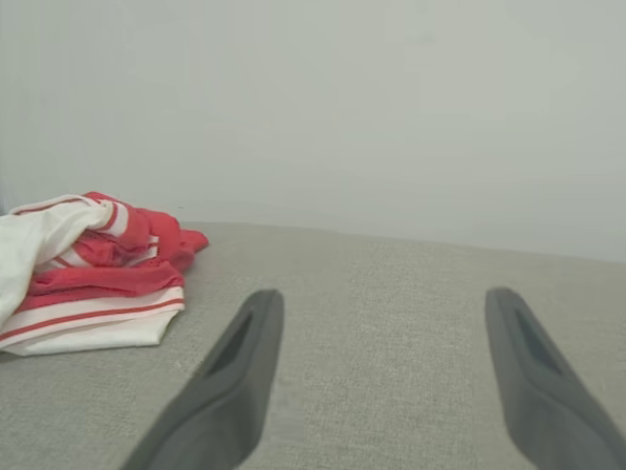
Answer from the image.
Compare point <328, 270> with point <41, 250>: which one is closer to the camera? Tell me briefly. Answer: Looking at point <328, 270> and point <41, 250>, what sits nearer the lens is point <41, 250>.
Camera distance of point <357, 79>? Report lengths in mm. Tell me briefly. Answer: Point <357, 79> appears at a camera distance of 671 mm.
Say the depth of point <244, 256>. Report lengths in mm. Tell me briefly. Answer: The distance from the camera to point <244, 256> is 486 mm.
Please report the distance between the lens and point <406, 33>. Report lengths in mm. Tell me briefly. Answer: In camera coordinates, point <406, 33> has a depth of 632 mm.
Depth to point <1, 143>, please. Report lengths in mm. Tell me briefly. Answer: The z-distance from the camera to point <1, 143> is 868 mm.
